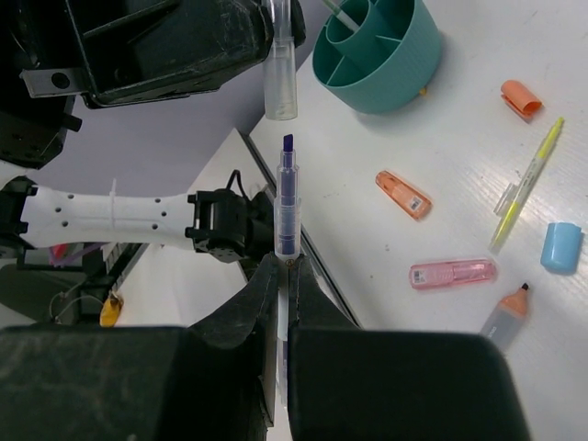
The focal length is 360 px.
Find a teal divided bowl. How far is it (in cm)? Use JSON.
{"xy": [377, 55], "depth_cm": 43.1}
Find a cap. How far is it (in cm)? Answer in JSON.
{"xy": [280, 83], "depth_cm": 10.8}
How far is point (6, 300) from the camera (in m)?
2.291
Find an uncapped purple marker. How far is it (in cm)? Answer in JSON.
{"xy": [287, 207], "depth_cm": 12.6}
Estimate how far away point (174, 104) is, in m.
0.667
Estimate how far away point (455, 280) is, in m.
0.363
